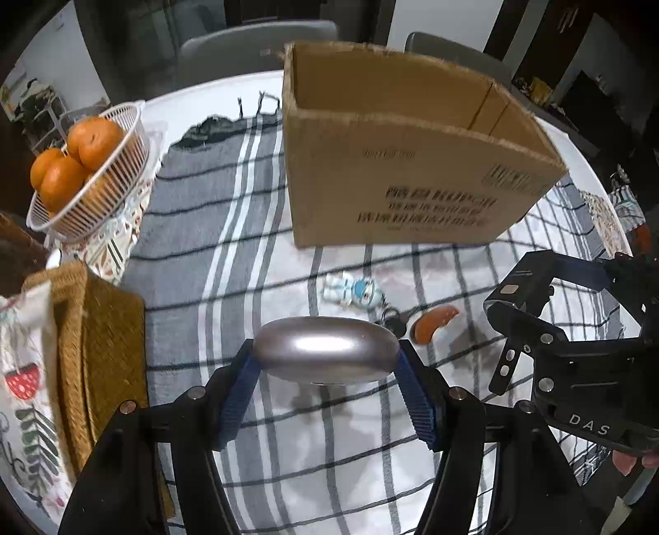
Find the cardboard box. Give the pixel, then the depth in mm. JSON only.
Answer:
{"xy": [396, 181], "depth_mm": 156}

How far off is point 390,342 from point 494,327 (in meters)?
0.081

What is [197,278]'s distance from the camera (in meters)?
0.230

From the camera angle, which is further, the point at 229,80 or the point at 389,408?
the point at 229,80

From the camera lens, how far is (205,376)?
0.200 m

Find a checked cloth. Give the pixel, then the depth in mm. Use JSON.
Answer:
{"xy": [288, 432], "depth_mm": 189}

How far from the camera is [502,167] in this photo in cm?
13.4

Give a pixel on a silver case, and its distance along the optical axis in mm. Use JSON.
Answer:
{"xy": [325, 355], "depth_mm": 91}

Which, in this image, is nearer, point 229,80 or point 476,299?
point 476,299

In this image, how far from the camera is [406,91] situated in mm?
208

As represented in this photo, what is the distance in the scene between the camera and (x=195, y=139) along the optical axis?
29.5cm

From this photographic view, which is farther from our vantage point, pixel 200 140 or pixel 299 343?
pixel 200 140

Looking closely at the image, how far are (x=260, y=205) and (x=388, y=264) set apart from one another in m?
0.150

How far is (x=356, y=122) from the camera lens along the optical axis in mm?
109

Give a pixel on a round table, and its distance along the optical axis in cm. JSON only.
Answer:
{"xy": [198, 89], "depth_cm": 36.8}

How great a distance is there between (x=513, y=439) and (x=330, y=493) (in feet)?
0.641

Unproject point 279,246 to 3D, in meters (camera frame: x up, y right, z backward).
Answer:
(0.033, -0.047, -0.247)

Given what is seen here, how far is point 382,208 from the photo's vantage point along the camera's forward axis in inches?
7.37

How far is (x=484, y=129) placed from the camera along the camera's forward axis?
0.220 meters

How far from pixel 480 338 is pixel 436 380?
0.194 m

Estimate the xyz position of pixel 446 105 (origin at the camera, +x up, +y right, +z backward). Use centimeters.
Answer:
(20.4, 14.0, -21.8)
